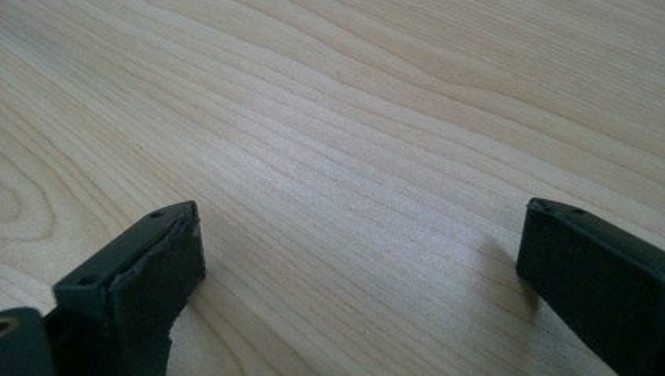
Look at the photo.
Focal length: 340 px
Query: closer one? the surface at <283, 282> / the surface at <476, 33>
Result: the surface at <283, 282>
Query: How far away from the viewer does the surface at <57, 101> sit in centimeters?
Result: 12.9 cm
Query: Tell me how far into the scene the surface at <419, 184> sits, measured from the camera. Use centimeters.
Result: 11.3 cm
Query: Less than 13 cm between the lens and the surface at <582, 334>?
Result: yes
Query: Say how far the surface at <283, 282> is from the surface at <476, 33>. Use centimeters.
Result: 12.9 cm
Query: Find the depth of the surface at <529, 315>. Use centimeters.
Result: 9.6 cm
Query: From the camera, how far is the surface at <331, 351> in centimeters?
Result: 9.2 cm
